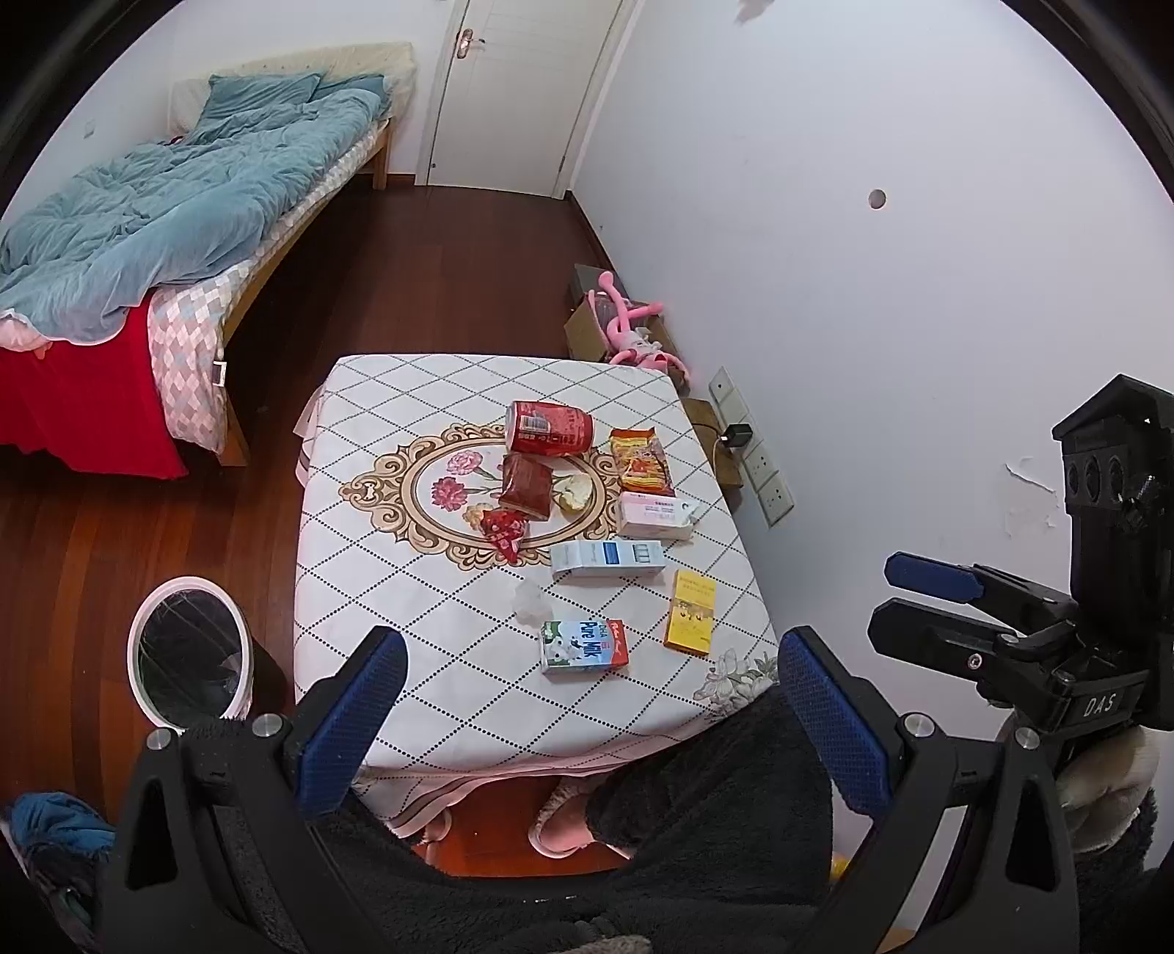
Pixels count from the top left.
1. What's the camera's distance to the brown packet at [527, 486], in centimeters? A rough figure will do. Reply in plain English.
The brown packet at [527, 486] appears at a camera distance of 53 cm.
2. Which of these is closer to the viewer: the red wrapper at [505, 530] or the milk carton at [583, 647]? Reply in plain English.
Looking at the red wrapper at [505, 530] and the milk carton at [583, 647], the camera sits closer to the milk carton.
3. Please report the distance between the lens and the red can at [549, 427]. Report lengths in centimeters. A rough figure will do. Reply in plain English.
From the viewpoint of this photo, the red can at [549, 427] is 55 cm away.
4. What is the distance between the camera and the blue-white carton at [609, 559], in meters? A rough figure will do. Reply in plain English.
The distance between the lens and the blue-white carton at [609, 559] is 0.49 m.
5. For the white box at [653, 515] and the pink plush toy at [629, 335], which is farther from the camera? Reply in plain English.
When the white box at [653, 515] and the pink plush toy at [629, 335] are compared by camera distance, the farther is the pink plush toy.
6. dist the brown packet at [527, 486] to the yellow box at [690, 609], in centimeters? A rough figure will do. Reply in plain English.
The real-world distance between the brown packet at [527, 486] and the yellow box at [690, 609] is approximately 24 cm.
